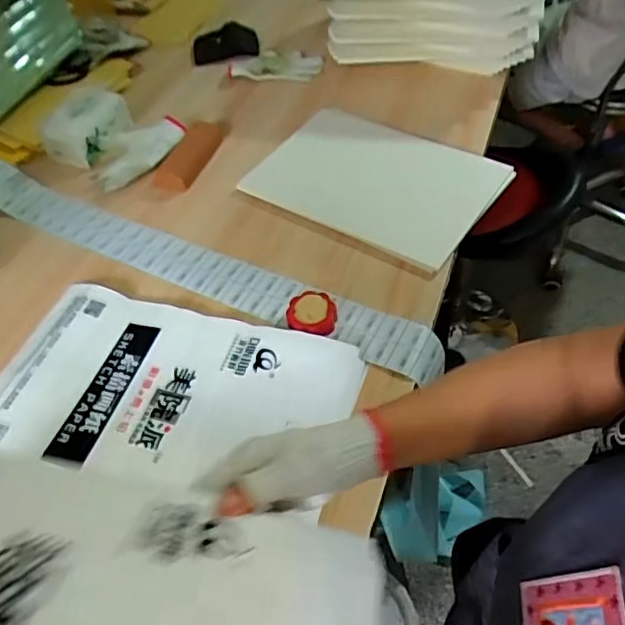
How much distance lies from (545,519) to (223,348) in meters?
0.47

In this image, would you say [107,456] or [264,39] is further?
[264,39]

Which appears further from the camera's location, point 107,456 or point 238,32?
point 238,32

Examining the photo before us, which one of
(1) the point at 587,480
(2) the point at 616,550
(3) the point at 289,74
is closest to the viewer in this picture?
(2) the point at 616,550

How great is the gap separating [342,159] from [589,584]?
86.9cm

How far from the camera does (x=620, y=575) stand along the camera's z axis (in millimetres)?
261

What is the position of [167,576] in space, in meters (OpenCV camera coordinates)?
(-0.083, 0.150, 0.313)

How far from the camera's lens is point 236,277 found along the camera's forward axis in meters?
0.80

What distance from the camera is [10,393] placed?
0.68 metres

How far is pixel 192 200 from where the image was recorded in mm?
929

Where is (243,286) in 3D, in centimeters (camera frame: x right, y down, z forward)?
(-10.0, -3.7, 79.1)

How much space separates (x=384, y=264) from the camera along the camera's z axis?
808mm

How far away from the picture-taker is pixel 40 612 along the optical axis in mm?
258

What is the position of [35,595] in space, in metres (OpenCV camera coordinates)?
(-0.135, 0.138, 0.268)

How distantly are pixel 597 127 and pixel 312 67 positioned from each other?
3.477ft

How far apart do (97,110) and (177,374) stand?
559 mm

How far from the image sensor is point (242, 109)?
48.74 inches

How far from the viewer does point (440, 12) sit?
100.5cm

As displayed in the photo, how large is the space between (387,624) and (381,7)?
1.13 metres

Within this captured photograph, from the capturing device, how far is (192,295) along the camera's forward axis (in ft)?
2.59

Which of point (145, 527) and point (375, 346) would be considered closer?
point (145, 527)

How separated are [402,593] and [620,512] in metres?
0.91

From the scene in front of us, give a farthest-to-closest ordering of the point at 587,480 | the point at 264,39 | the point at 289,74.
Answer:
1. the point at 264,39
2. the point at 289,74
3. the point at 587,480
